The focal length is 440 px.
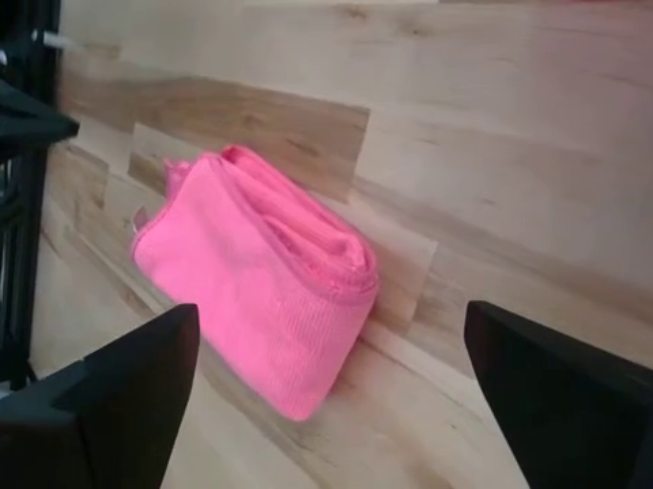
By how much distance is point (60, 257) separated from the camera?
1.533ft

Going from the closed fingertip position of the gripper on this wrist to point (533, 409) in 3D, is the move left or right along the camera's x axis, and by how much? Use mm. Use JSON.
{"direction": "right", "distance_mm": 35}

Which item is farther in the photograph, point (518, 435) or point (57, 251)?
point (57, 251)

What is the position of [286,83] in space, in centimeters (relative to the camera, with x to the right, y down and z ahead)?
(-2.1, -8.5, 23.1)

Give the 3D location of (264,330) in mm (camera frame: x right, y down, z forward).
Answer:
(-28, 38, 192)

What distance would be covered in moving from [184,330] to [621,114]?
0.457 ft

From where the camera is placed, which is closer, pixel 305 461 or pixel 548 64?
pixel 548 64

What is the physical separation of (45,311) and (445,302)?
513mm

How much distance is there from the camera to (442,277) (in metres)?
0.175

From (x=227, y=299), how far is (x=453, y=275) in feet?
0.338

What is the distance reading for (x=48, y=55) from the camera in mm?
458

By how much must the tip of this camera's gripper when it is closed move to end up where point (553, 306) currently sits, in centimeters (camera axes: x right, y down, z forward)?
(7.2, 0.2, 4.0)

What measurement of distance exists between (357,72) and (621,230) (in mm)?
122

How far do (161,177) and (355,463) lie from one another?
23.4cm

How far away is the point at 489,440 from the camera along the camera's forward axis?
164 mm

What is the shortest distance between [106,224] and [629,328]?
383 mm

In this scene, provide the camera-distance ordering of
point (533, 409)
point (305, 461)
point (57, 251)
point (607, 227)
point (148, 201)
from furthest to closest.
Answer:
point (57, 251)
point (148, 201)
point (305, 461)
point (607, 227)
point (533, 409)

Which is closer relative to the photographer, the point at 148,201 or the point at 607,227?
the point at 607,227

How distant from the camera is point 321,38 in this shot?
0.214 metres

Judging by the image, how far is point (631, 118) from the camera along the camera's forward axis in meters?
0.136

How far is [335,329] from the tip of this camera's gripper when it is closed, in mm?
72

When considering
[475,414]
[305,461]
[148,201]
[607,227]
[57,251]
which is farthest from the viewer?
[57,251]

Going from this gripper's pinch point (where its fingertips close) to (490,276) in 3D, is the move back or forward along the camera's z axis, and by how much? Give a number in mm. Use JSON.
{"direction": "forward", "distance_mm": 54}

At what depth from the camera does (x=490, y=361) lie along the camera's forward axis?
0.096 metres

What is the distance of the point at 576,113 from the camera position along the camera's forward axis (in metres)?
0.145

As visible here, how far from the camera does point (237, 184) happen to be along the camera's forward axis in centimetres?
22.1

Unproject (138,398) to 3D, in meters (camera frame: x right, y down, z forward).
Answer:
(-0.032, 0.026, 0.071)
